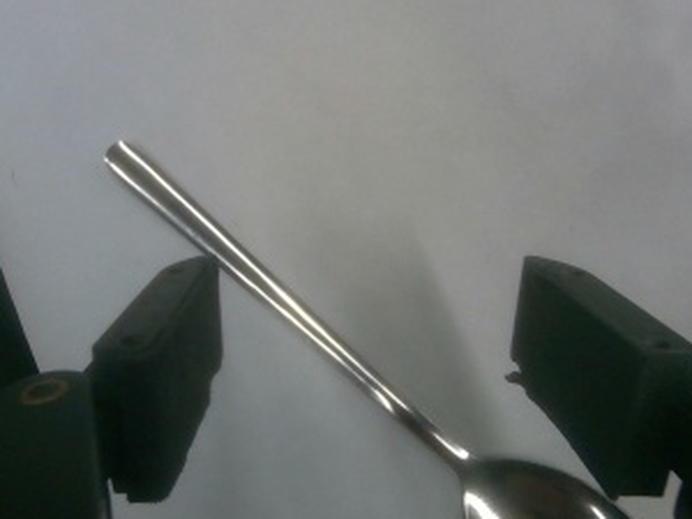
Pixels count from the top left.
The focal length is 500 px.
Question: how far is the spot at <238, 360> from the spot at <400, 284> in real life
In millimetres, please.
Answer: Around 51 millimetres.

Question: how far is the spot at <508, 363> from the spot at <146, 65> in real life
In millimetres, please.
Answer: Around 138 millimetres.

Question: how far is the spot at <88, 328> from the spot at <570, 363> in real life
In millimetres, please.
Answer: Around 127 millimetres.

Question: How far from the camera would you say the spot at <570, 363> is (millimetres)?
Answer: 85 millimetres, roughly.

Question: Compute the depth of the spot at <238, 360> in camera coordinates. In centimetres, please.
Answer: About 14.1 centimetres.

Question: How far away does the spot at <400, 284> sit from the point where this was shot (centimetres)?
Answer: 14.3 centimetres.

